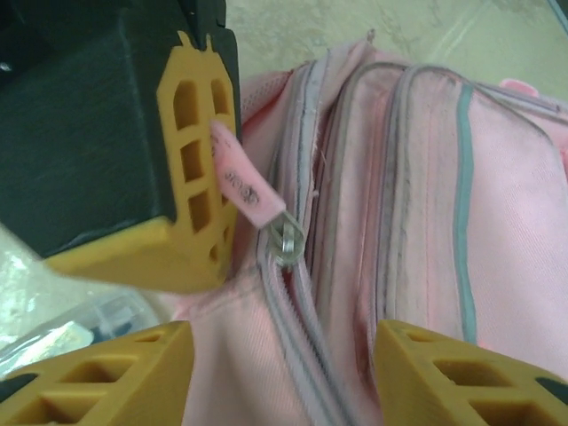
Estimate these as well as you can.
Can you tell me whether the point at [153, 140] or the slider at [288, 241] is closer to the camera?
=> The point at [153, 140]
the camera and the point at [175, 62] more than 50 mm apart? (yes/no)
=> Yes
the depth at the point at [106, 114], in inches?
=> Roughly 2.4 in
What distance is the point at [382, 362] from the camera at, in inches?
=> Roughly 3.3 in
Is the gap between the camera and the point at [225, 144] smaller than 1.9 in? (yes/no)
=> No
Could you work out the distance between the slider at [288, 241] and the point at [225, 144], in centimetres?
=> Roughly 3.5 cm
